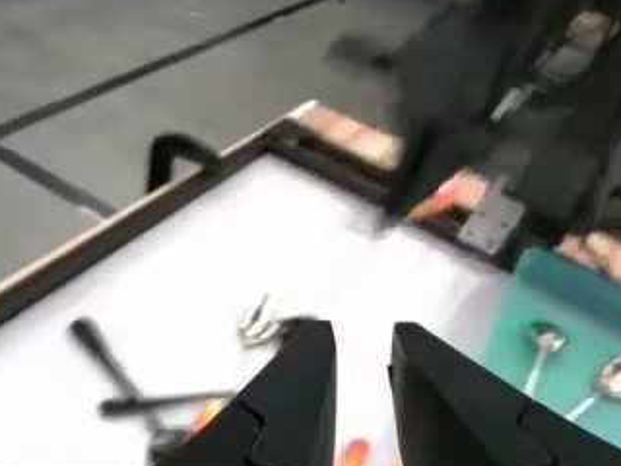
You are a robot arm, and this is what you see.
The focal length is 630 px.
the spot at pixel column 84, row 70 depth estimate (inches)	104.2
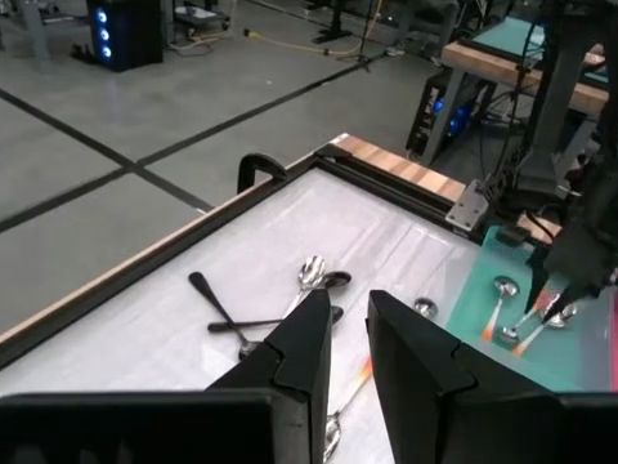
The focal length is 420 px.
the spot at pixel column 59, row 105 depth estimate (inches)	103.8
